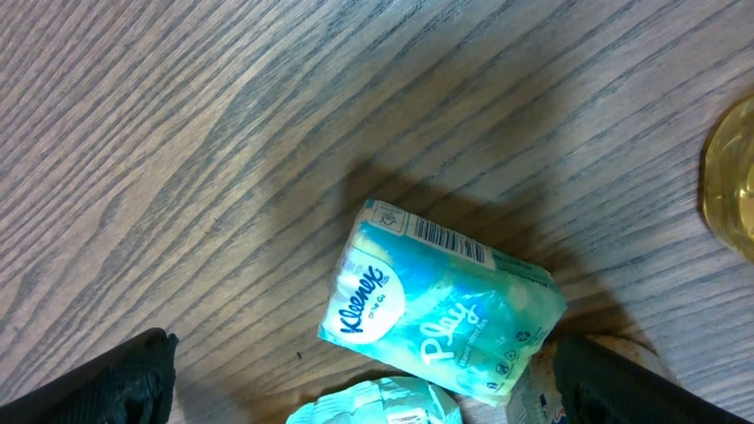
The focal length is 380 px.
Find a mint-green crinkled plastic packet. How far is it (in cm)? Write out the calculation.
Pixel: (443, 307)
Endpoints: (339, 264), (539, 347)
Size in the image = sqrt((539 - 339)**2 + (347 - 264)**2) = 217 px
True size ~ 7.4 cm
Depth = focal length * true size / size in the image = 380 * 7.4 / 217 = 13.0 cm
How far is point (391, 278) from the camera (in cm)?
12.6
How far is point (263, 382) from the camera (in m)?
0.194
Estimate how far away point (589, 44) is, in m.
0.116
